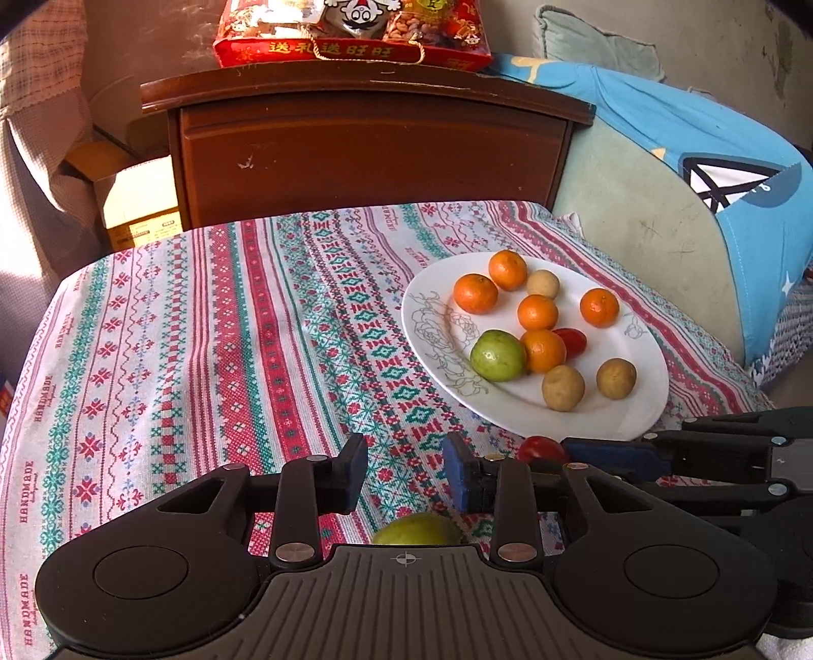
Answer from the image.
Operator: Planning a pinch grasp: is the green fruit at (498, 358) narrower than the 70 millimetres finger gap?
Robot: Yes.
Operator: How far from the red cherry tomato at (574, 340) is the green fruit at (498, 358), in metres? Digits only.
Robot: 0.072
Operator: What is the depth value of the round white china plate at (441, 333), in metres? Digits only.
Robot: 0.244
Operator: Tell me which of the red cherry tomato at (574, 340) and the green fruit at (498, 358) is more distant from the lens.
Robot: red cherry tomato
